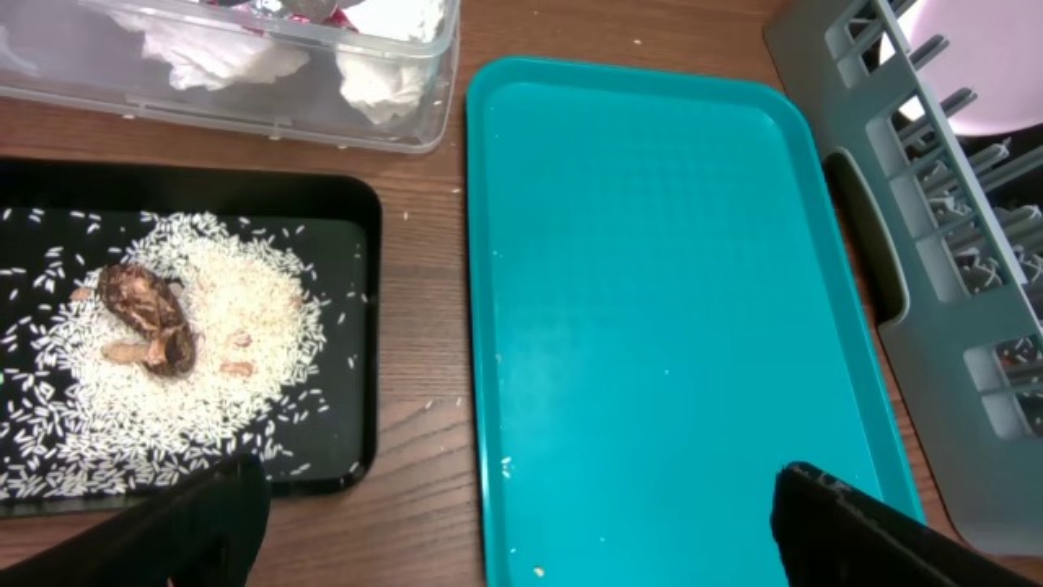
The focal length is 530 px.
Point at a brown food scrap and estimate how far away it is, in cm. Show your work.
Location: (136, 294)
Opposite edges: (116, 264), (187, 371)
Span in the image = √((187 − 116)² + (371 − 264)²) = 128 px
Actual span ≈ 7.5 cm
Distance from the camera = focal length × actual span / span in the image = 530 × 7.5 / 128 = 31.1 cm
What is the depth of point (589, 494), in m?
0.33
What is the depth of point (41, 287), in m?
0.30
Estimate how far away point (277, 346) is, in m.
0.32
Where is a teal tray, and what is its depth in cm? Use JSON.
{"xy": [678, 372], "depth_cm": 37.0}
